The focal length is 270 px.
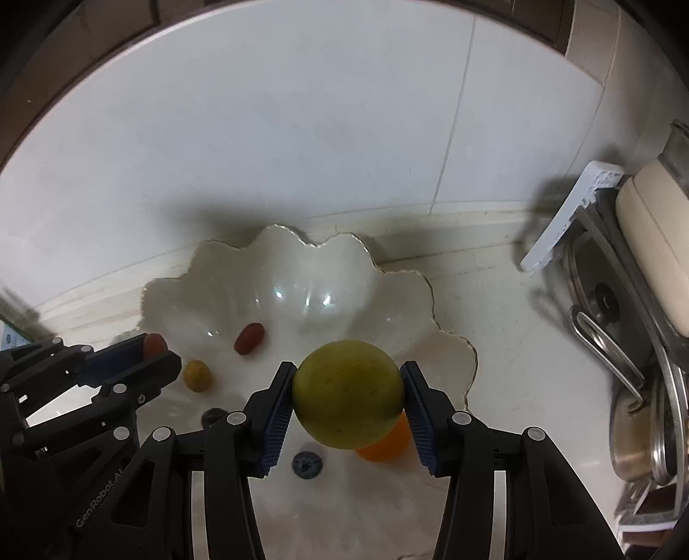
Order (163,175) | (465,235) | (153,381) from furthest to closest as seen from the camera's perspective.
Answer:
(465,235) > (163,175) > (153,381)

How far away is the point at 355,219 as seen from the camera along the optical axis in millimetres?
234

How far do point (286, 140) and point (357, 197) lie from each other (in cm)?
8.1

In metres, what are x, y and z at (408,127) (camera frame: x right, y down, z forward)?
(0.044, -0.121, 0.161)

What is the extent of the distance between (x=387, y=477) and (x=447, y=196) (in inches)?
9.71

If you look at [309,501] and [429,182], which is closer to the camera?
[309,501]

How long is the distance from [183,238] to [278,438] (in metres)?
0.199

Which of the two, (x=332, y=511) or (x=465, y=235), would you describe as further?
(x=465, y=235)

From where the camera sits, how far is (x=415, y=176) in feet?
0.668

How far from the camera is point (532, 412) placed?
0.192m

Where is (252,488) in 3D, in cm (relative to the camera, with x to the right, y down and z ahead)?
(-7.5, 15.2, 15.9)

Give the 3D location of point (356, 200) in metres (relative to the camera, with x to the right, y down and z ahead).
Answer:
(0.007, -0.081, 0.215)

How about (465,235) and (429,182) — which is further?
(465,235)

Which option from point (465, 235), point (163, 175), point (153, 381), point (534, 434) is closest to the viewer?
point (534, 434)

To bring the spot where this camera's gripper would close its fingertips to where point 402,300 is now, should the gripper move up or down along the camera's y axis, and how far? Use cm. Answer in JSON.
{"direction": "up", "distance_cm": 3.3}

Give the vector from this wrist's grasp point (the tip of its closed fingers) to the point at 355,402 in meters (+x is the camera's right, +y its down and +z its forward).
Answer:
(0.001, 0.000, -0.044)

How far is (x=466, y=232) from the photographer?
0.261 metres

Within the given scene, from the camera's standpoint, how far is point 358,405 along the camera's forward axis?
0.085 m

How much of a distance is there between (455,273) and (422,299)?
0.366 ft

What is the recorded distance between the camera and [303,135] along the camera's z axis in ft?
0.502

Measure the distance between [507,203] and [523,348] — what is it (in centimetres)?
15.9

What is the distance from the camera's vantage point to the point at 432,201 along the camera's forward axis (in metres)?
0.233

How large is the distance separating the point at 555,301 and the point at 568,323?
0.033 metres

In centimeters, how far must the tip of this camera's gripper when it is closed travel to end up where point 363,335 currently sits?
8.3

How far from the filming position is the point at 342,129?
15.6 centimetres

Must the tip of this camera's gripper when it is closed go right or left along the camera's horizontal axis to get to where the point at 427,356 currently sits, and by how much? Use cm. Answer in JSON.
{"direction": "right", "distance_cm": 5.4}

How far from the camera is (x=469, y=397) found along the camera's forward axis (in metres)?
0.205
